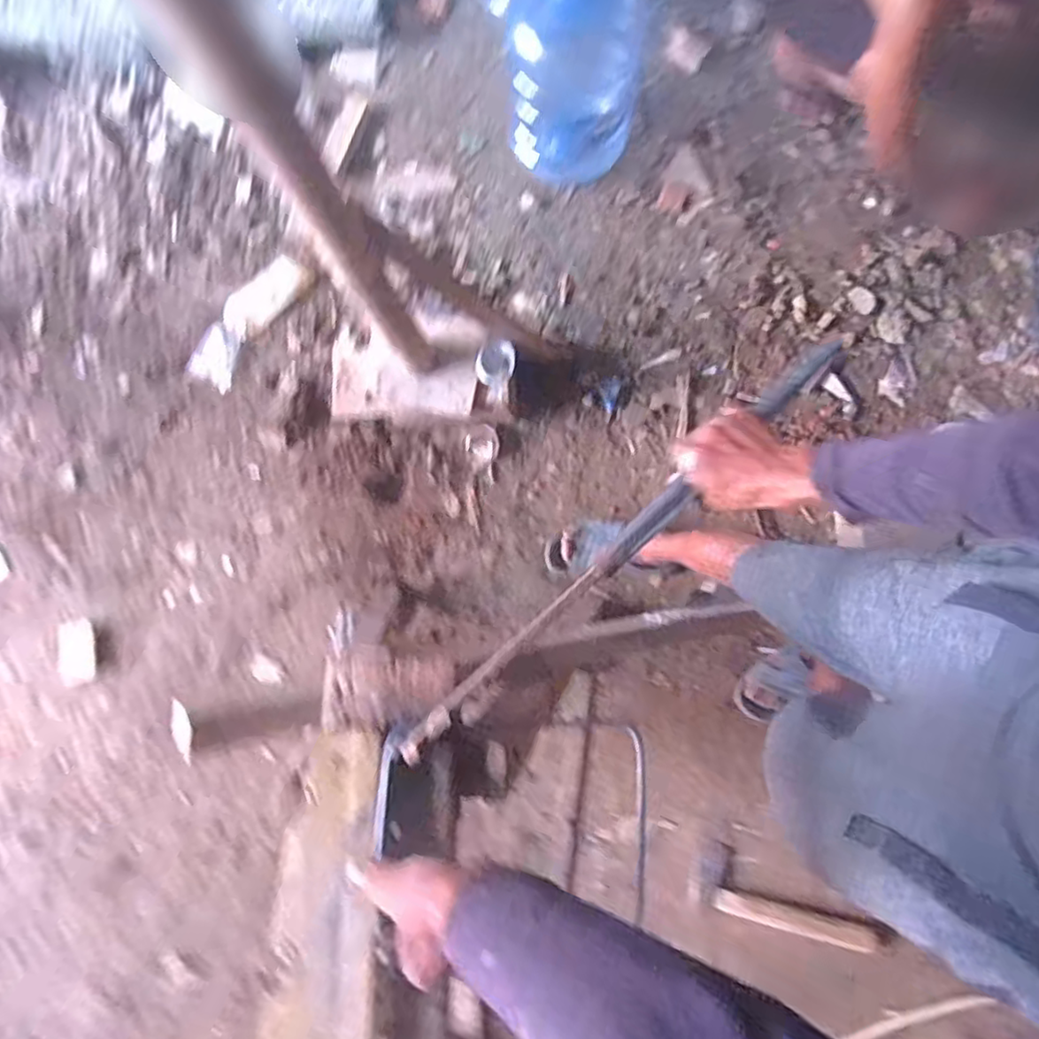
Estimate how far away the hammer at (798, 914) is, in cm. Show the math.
Edges: (699, 856), (880, 953)
True size parallel to the image plane ≈ 40.0 cm
Size in the image = √((880 − 699)² + (953 − 856)²) = 205 px
Focal length ≈ 650 px
Depth = focal length × true size ÷ size in the image = 650 × 40.0 ÷ 205 = 126.8 cm
